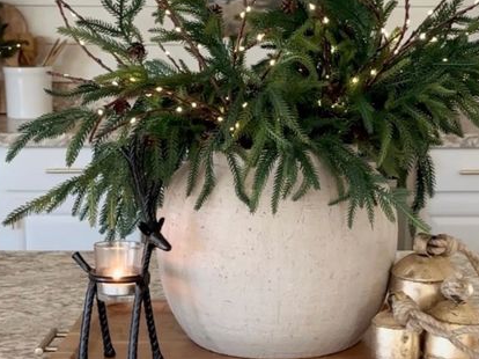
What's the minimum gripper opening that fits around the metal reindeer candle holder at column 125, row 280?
0.10 m
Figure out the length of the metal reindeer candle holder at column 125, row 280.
0.25 m
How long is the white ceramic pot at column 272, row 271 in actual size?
0.28 m
